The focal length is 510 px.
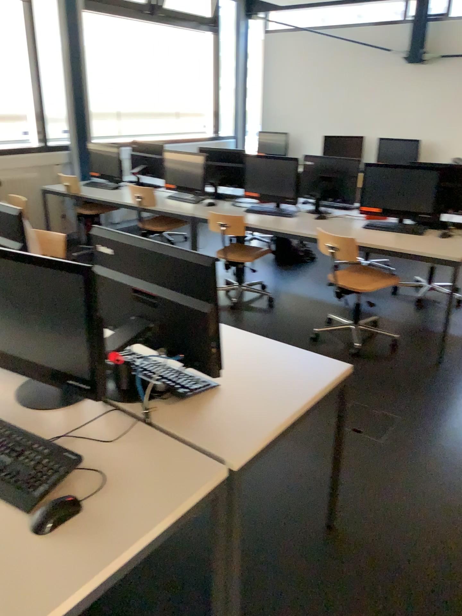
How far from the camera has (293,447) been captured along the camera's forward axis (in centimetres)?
256

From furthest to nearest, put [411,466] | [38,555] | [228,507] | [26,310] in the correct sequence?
[411,466], [26,310], [228,507], [38,555]

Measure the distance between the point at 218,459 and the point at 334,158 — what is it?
3.74m

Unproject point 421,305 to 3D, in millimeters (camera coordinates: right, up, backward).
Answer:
(1532, -35, -4102)

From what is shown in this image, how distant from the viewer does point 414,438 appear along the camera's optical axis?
264 centimetres

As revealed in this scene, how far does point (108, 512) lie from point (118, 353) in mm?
528

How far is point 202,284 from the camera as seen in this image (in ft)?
4.86

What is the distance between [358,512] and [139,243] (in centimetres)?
146

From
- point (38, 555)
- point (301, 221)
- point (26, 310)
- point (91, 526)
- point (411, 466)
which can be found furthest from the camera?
point (301, 221)

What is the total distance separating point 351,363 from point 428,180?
147cm

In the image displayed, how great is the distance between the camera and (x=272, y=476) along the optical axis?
2.33 m

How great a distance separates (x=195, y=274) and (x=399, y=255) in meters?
2.42

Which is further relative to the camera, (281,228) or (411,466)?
(281,228)

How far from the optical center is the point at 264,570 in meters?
1.86

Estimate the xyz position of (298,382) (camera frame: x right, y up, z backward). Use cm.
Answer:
(23, -27, -173)

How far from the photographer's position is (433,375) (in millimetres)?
3262

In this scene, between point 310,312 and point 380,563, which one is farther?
point 310,312

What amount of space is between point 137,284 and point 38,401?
1.55ft

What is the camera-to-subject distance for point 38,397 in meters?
1.60

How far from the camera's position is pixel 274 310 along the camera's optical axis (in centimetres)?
423

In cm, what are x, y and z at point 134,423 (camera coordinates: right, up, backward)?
(-28, -36, -149)

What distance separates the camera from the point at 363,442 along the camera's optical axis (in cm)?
261
